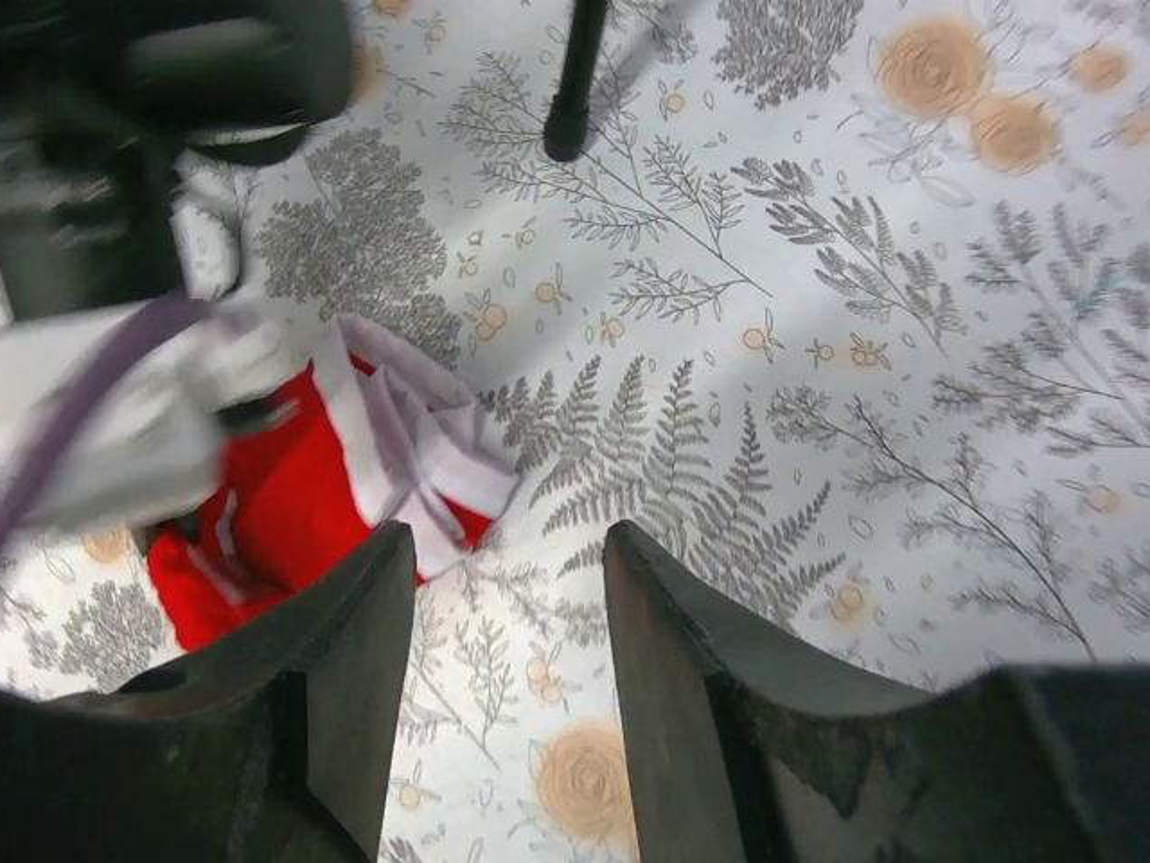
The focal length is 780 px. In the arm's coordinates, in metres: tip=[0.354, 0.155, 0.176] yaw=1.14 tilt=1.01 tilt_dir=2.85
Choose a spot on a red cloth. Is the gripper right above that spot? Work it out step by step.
Red cloth: pixel (290, 513)
Going straight down, the gripper lands at: (608, 536)
Error right in the image ≈ -0.128 m
Error up in the image ≈ 0.010 m
Image right, in the arm's axes = (cos(yaw), sin(yaw)) = (cos(1.14), sin(1.14)) = (0.418, 0.909)
Image up, in the arm's axes = (-sin(yaw), cos(yaw)) = (-0.909, 0.418)
Move = error right × image right + error up × image up = -0.128 × (0.418, 0.909) + 0.010 × (-0.909, 0.418) = (-0.063, -0.112) m
New position = tip + move = (0.354, 0.155) + (-0.063, -0.112) = (0.291, 0.043) m
Length of the move = √((-0.063)² + (-0.112)²) = 0.129 m
Lined up (within 0.02 m)? 0.129 ≥ 0.02, so no
